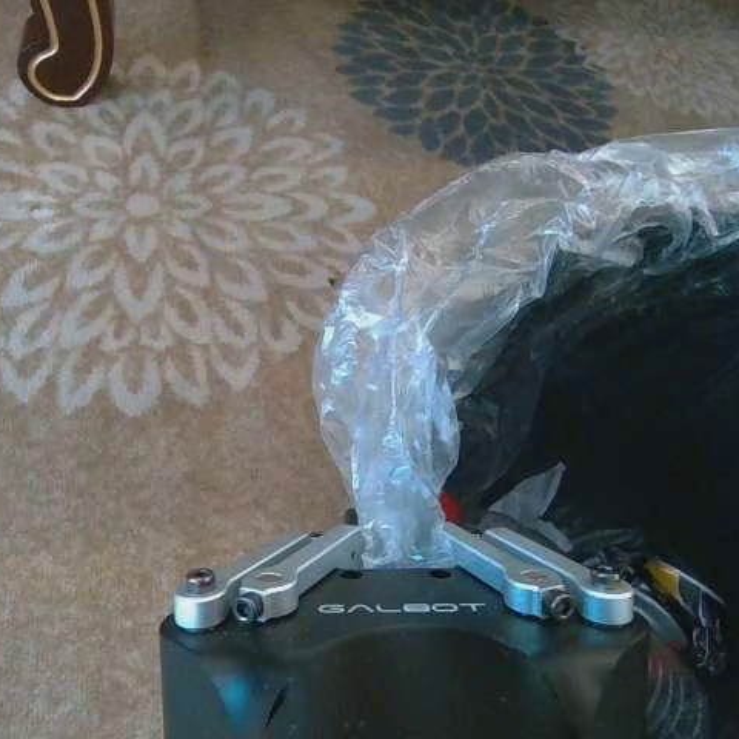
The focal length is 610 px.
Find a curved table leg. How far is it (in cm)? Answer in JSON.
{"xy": [68, 39], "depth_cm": 57.5}
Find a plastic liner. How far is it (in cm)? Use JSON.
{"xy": [613, 219], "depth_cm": 17.6}
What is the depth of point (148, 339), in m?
0.52
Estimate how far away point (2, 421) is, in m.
0.46
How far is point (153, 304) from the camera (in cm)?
53.6
